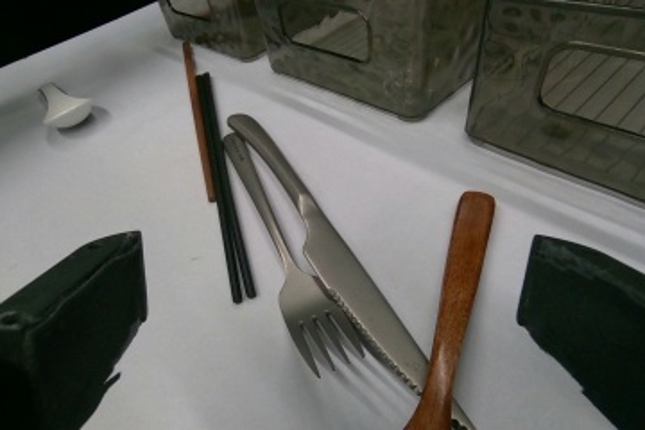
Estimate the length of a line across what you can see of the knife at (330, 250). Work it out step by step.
Physical span ≈ 1.8 cm
Edge pixels: (312, 264), (342, 242)
Apparent span = √((342 - 312)² + (264 - 242)²) = 37 px
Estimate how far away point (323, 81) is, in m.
0.283
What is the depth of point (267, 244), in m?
0.200
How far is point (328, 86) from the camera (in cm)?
28.2
